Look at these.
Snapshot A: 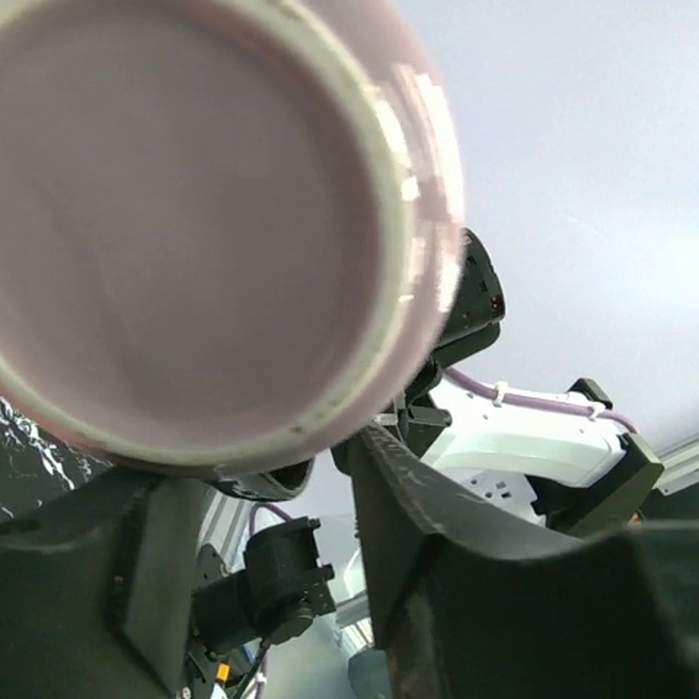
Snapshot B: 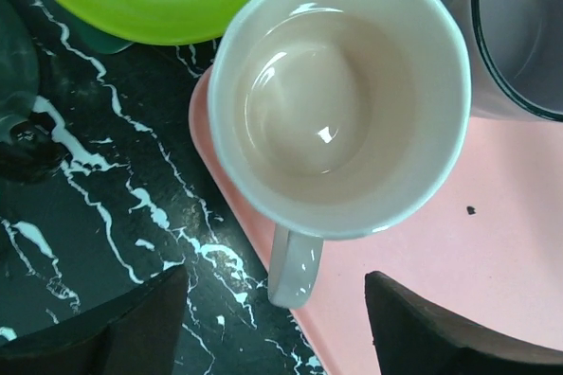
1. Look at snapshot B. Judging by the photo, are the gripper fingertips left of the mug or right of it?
Left.
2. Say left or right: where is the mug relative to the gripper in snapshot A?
Left.
